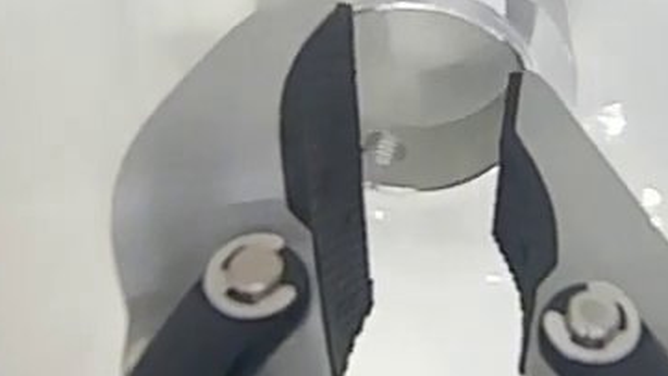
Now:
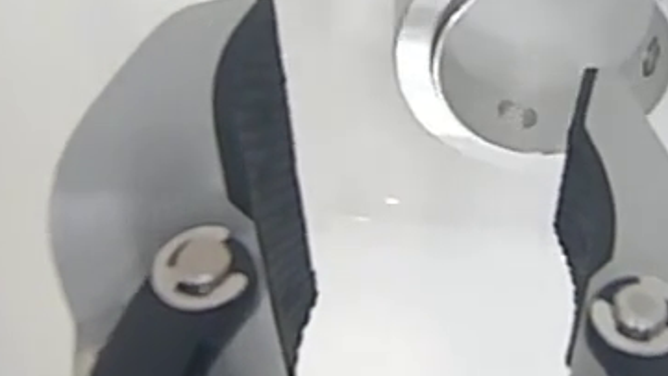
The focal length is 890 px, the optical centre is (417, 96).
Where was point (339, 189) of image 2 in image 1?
hidden
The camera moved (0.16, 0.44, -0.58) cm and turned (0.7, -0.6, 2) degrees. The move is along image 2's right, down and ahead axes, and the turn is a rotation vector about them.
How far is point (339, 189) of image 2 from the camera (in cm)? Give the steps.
In image 1: hidden, so can't triangulate
Depth by eye ≈ 17.0 cm
